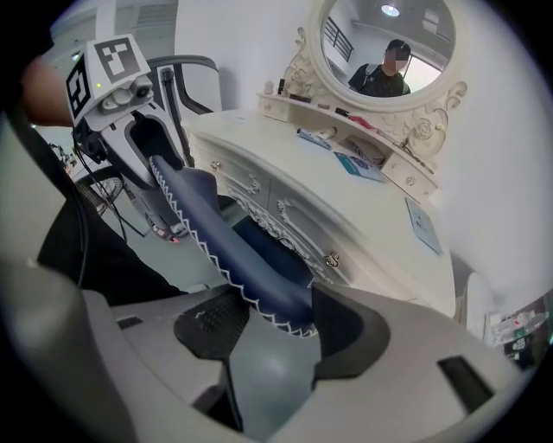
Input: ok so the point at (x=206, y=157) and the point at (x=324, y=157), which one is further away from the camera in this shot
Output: The point at (x=206, y=157)
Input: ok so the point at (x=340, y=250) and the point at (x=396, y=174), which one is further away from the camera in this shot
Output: The point at (x=396, y=174)
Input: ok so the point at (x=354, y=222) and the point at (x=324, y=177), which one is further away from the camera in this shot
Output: The point at (x=324, y=177)
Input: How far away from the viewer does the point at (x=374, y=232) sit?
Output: ~0.18 m
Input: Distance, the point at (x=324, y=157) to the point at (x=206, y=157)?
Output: ~0.37 m
